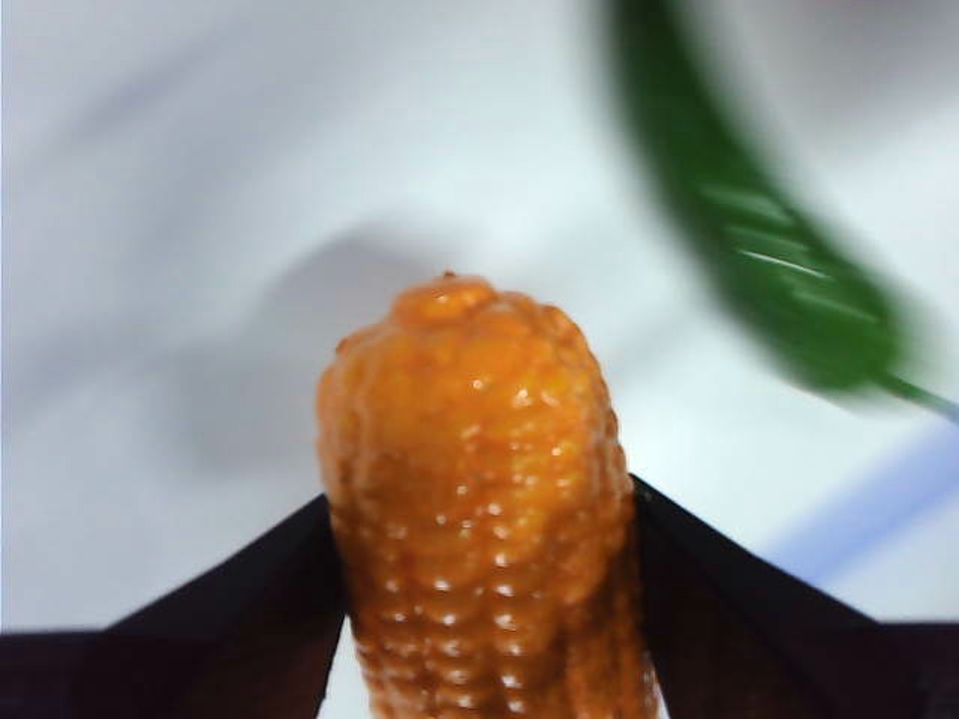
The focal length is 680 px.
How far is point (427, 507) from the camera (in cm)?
9.3
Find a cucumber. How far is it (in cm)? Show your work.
Pixel: (749, 225)
Edge pixels: (609, 29), (874, 390)
Size in the image = √((874 − 609)² + (390 − 29)²) = 448 px
Physical size ≈ 12.1 cm
Distance from the camera = focal length × physical size ÷ size in the image = 680 × 12.1 ÷ 448 = 18.4 cm
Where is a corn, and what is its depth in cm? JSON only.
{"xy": [477, 511], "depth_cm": 9.2}
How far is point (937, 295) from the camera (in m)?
0.19
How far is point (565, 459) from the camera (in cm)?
9.6
